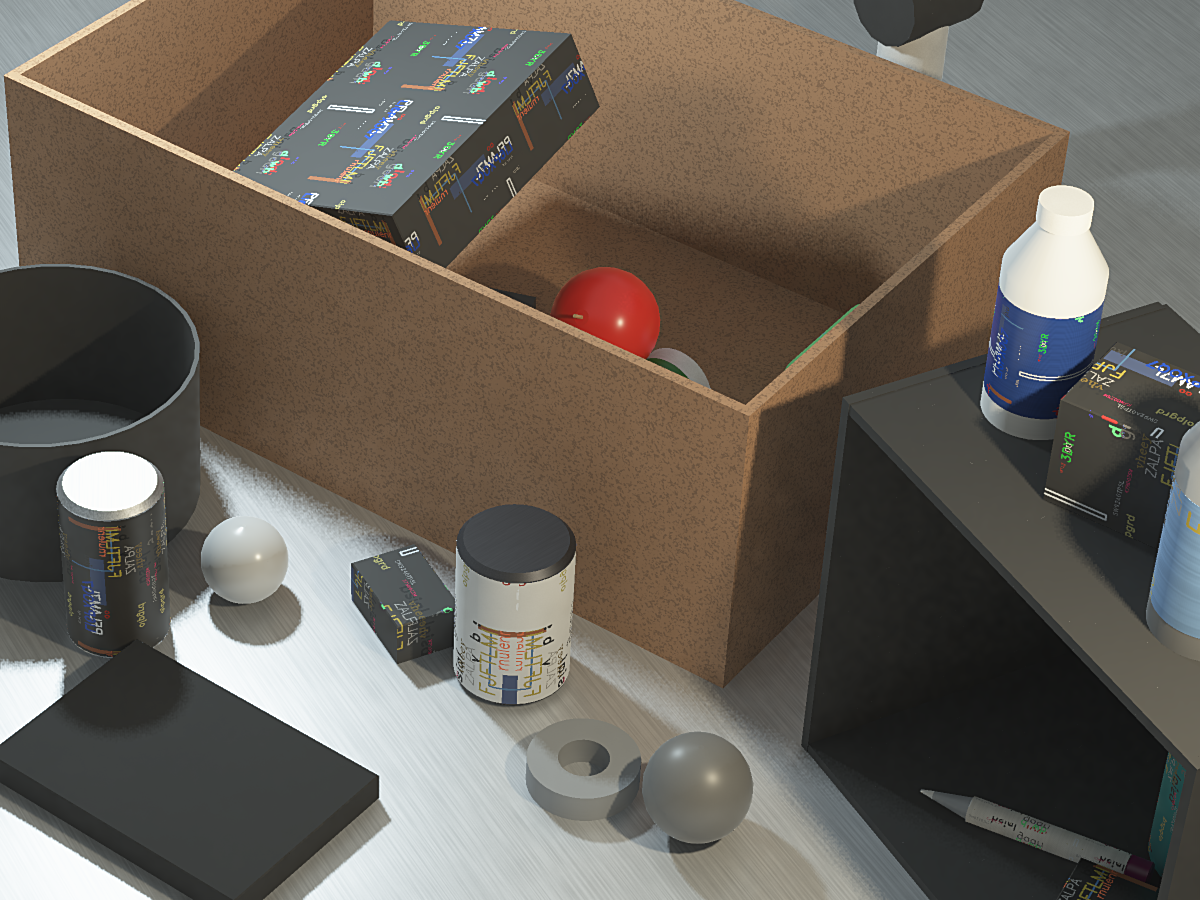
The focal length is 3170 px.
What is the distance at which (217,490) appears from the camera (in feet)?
7.055

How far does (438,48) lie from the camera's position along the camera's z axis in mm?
2203

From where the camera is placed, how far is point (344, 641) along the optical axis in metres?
2.037

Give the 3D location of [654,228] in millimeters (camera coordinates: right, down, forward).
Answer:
(41, -168, 2410)

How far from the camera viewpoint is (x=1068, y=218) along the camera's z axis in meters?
1.713

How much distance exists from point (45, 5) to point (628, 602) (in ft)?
2.953

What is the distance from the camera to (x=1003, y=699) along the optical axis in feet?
6.605

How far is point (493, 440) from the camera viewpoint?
2030 mm

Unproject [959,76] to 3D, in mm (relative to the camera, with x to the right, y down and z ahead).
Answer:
(296, -308, 2614)

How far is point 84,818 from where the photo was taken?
1883 millimetres

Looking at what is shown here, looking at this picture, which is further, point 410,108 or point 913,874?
point 410,108

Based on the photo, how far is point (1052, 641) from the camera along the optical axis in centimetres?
203.6

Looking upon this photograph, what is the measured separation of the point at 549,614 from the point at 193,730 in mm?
229

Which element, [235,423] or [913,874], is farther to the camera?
[235,423]

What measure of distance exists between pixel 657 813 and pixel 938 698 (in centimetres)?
22.9

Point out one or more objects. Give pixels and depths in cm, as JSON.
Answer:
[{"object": "box", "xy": [404, 603], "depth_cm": 202.0}, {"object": "ball", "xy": [697, 787], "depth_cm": 186.8}]

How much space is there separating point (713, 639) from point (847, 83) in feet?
1.483

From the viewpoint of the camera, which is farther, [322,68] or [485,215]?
[322,68]
